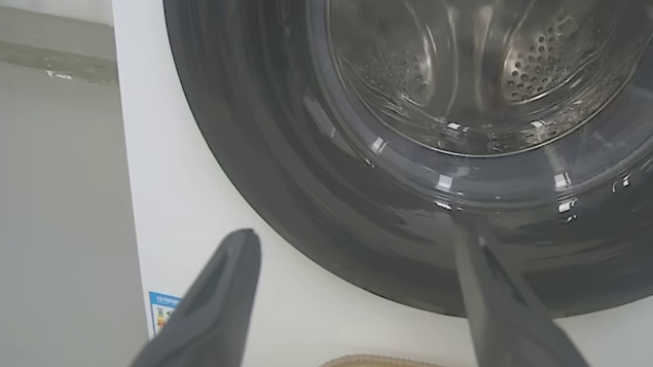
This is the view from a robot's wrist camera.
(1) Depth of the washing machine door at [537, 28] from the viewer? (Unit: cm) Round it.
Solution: roughly 40 centimetres
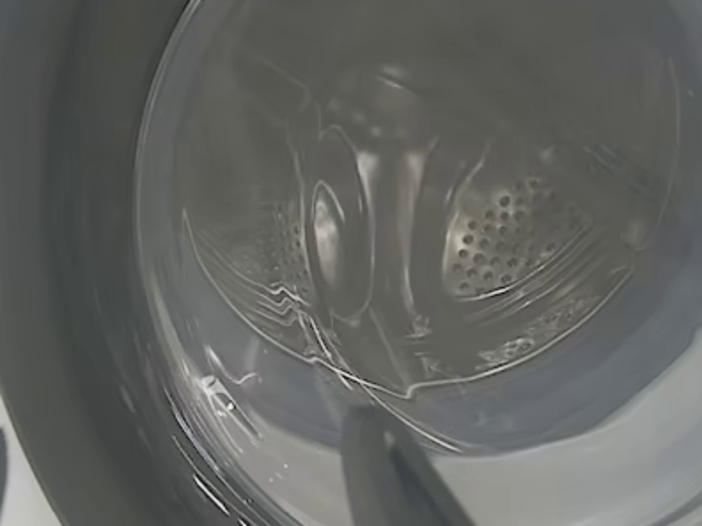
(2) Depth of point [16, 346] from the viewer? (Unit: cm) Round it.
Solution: roughly 46 centimetres
